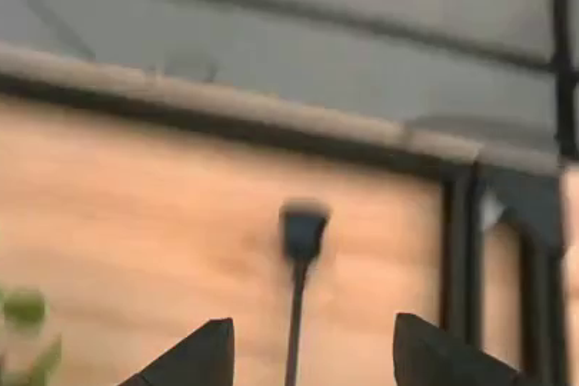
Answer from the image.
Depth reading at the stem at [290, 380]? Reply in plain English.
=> The range from the camera to the stem at [290, 380] is 26.6cm.
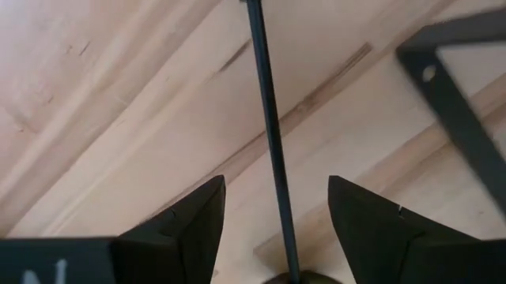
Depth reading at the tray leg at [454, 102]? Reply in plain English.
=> The range from the camera to the tray leg at [454, 102] is 12.1cm.
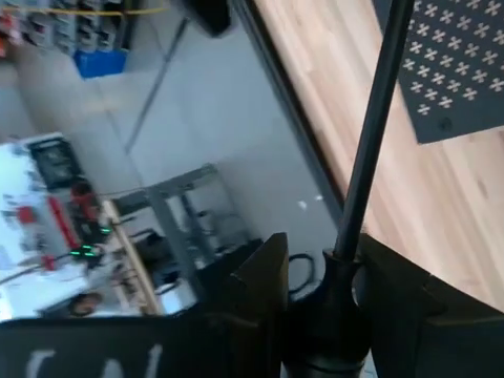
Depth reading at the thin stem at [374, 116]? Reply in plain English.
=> The range from the camera to the thin stem at [374, 116] is 8.5cm.
